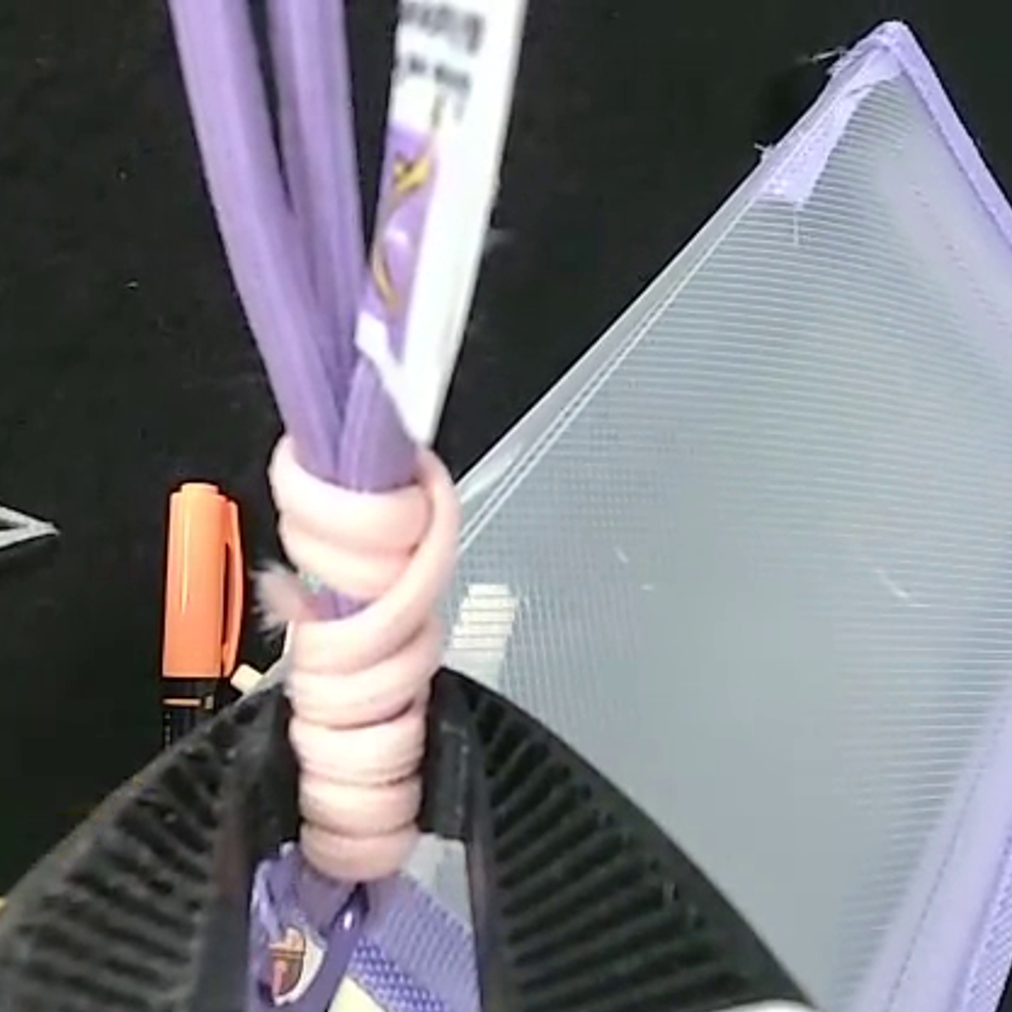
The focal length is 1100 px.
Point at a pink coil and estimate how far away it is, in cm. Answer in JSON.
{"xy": [360, 583], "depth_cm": 7.9}
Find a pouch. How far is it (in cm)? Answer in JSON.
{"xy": [809, 556], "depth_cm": 20.2}
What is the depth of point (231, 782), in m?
0.082
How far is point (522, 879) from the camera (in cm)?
7.6
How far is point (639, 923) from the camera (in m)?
0.071
